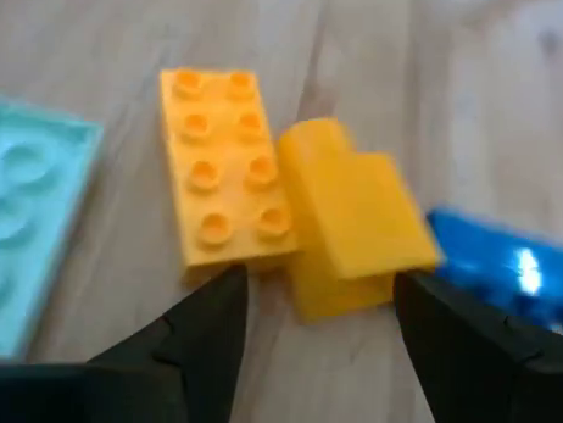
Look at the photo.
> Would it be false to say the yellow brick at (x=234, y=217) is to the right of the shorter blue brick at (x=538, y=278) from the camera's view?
yes
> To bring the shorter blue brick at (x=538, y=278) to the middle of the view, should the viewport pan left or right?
right
